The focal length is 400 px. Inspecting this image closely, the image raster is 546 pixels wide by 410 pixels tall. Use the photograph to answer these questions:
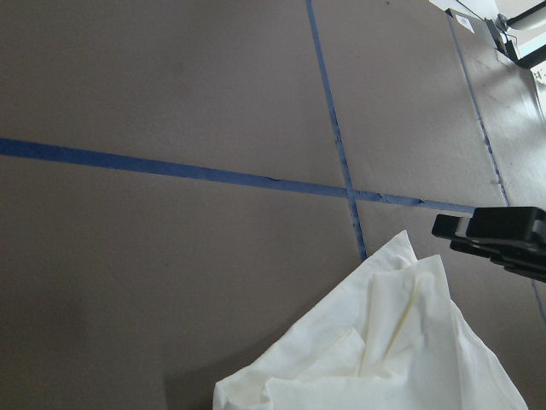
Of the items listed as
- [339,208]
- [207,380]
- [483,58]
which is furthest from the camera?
[483,58]

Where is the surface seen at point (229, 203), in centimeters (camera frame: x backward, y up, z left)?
(-30.0, 0.3, 3.4)

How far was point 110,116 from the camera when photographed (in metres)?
0.263

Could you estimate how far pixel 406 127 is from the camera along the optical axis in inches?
20.23

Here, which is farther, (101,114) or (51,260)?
(101,114)

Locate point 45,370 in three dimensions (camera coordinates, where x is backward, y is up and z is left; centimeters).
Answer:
(-19.8, -8.2, 11.4)

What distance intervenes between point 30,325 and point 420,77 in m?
0.576

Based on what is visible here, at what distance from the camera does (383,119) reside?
1.588ft

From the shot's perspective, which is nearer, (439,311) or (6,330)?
(6,330)

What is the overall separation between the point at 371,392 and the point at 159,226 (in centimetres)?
20.8

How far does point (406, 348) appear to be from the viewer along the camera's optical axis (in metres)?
0.354

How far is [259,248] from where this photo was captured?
305 millimetres

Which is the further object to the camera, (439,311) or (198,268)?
(439,311)

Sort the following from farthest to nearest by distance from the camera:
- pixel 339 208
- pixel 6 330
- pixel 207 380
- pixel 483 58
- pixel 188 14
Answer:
pixel 483 58, pixel 339 208, pixel 188 14, pixel 207 380, pixel 6 330

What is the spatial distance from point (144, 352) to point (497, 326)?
451 mm

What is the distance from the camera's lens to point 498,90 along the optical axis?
32.03 inches

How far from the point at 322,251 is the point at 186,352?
149mm

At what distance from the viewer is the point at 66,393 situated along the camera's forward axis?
200mm

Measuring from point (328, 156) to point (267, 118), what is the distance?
77mm

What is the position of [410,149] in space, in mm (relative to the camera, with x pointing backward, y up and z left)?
(-503, 73, -174)

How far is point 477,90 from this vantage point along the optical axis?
730 mm

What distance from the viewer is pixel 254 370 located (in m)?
0.261

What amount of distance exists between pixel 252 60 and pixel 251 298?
0.219 metres
